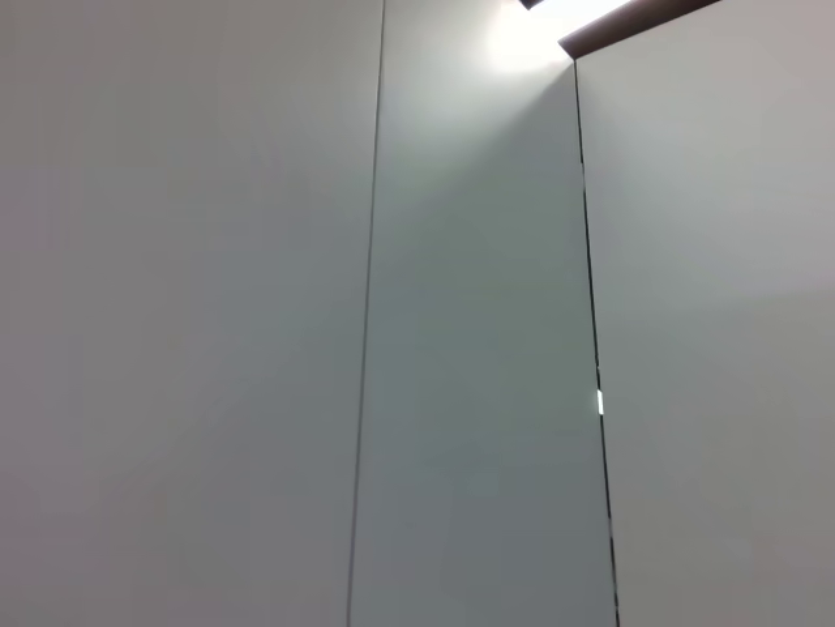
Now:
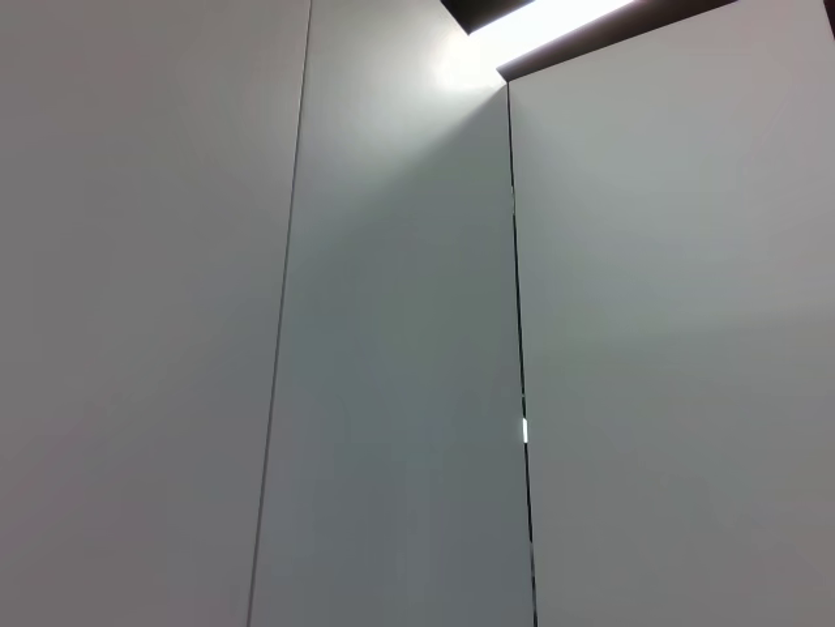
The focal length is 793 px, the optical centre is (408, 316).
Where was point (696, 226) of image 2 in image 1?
[770, 198]
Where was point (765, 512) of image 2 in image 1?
out of view
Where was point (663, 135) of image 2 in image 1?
[734, 107]
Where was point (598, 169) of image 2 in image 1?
[668, 144]
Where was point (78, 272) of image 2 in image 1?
[189, 269]
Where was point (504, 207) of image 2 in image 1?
[574, 185]
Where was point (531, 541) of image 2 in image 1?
[609, 517]
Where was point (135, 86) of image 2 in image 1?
[229, 95]
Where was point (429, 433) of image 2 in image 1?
[507, 408]
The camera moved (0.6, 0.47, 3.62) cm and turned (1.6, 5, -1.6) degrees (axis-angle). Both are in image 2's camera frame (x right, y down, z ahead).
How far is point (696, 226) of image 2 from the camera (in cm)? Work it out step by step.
Same point in image 1: (770, 198)
Lens distortion: small
Corrected for the turn = (770, 198) rotated by (-1.6, -5, 1.6) degrees = (691, 233)
Disparity in y = 233 − 226 = 7 px, too small to triangulate
Estimated depth ≈ 88.6 cm
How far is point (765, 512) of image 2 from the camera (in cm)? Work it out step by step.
Same point in image 1: out of view, so can't triangulate
Estimated depth ≈ 74.3 cm
